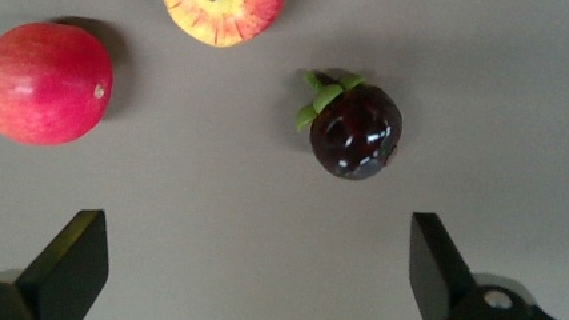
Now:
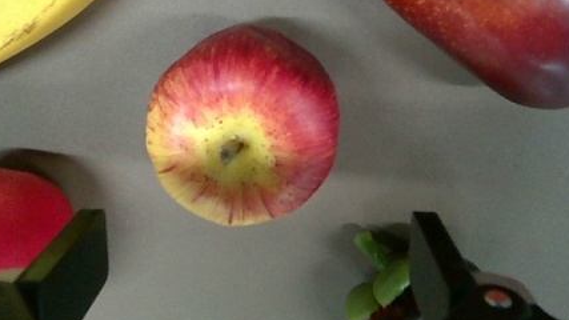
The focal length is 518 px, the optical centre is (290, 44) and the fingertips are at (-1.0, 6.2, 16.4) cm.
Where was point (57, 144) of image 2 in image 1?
[96, 12]
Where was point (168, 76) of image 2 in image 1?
out of view
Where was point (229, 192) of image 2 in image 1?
[215, 20]
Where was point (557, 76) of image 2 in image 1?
out of view
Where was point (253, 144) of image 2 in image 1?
out of view
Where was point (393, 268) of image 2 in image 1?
[326, 88]
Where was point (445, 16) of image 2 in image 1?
out of view
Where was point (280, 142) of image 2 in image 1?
out of view
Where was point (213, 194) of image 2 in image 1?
[205, 21]
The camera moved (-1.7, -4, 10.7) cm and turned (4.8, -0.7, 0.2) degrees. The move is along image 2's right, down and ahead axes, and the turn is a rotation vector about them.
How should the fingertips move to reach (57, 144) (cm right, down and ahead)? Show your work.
In image 1: (96, 12)
Lens distortion: small
With the camera's turn undone = (96, 12) rotated by (-4.8, 0.7, -0.2) degrees = (103, 56)
Parallax in y = 56 - 144 = -88 px
Pixels from centre = 56 - 44 = 12 px
Depth = (focal length * move down - pixels from centre * move ahead) / parallax = (518 * (-4) - 12 * 10.7) / (-88) = (-2072 - 128.4) / (-88) = -2200.4 / (-88) = 25.0 cm
Right of the camera = (x - centre x) * depth / focal length = (57 - 290) * 25.0 / 518 = -11.2 cm
Down from the camera = (y - centre y) * depth / focal length = (144 - 44) * 25.0 / 518 = 4.8 cm
Offset = (right, down, depth) - fingertips = (-11.2, 4.8, 25.0) - (-1.0, 6.2, 16.4) = (-10.2, -1.4, 8.6) cm
Would the fingertips close on that exact spot? no
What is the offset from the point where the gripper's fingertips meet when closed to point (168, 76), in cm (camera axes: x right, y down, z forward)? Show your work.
In image 1: out of view, so can't triangulate
Depth: about 17.8 cm
Right of the camera = (x - centre x) * depth / focal length = (168 - 290) * 17.8 / 518 = -4.2 cm
Down from the camera = (y - centre y) * depth / focal length = (76 - 44) * 17.8 / 518 = 1.1 cm
Offset = (right, down, depth) - fingertips = (-4.2, 1.1, 17.8) - (-1.0, 6.2, 16.4) = (-3.2, -5.1, 1.4) cm
Would the fingertips close on that exact spot? no
